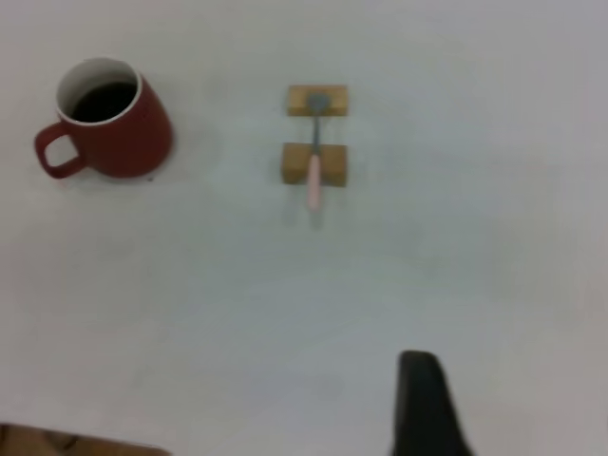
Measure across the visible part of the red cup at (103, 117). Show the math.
Real size: about 10.7 cm
Endpoints: (102, 58), (104, 174)
Size in pixels = sqrt((104 - 102)^2 + (174 - 58)^2) = 116 px
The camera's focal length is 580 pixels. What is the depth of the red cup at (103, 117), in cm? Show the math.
Distance from the camera = focal length * real size / size in pixels = 580 * 10.7 / 116 = 53.5 cm
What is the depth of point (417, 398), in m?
0.101
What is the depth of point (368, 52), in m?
0.617
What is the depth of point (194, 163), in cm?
56.5
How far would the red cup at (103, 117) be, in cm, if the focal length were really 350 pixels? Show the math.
Distance from the camera = focal length * real size / size in pixels = 350 * 10.7 / 116 = 32.3 cm
